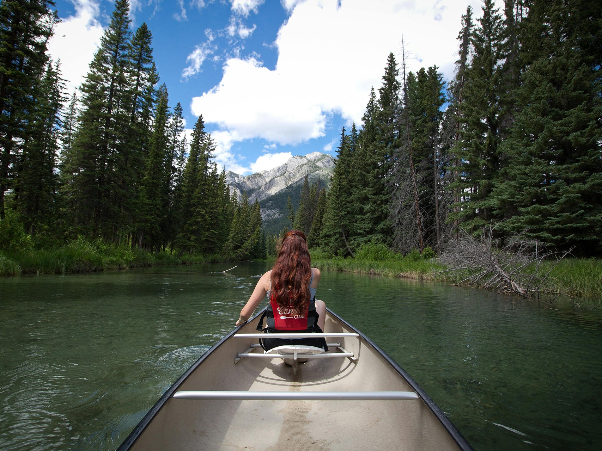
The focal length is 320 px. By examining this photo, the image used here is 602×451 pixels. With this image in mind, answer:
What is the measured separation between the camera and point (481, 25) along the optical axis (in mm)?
18810

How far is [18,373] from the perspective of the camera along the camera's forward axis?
356cm

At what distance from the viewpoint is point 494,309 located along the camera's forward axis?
814 centimetres

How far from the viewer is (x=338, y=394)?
6.22 ft

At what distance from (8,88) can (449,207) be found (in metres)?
21.8

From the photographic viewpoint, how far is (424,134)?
2480 cm

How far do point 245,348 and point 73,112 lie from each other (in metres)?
36.7

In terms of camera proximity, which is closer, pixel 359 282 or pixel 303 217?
pixel 359 282

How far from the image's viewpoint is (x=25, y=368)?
3.74 m

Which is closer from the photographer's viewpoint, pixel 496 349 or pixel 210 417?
pixel 210 417

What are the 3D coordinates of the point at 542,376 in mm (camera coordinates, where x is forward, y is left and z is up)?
(3976, -2962, -1858)

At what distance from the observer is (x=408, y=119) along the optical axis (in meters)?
24.2

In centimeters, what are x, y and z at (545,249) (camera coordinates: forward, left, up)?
(1387, -1044, -104)

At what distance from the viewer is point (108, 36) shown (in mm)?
21384

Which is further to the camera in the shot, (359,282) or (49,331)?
(359,282)

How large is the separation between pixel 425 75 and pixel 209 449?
110 feet

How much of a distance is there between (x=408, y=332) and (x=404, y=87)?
21639 mm

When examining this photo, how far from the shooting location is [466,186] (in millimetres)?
18329

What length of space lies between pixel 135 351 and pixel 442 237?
19.1 meters

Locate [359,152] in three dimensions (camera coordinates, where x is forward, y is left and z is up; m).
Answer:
(33.34, -6.11, 7.62)

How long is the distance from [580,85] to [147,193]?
30239 mm

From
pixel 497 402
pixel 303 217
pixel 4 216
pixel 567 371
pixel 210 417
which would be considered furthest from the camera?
pixel 303 217

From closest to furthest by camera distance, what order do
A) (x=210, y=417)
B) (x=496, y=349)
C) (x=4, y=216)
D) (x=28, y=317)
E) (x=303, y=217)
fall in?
(x=210, y=417)
(x=496, y=349)
(x=28, y=317)
(x=4, y=216)
(x=303, y=217)
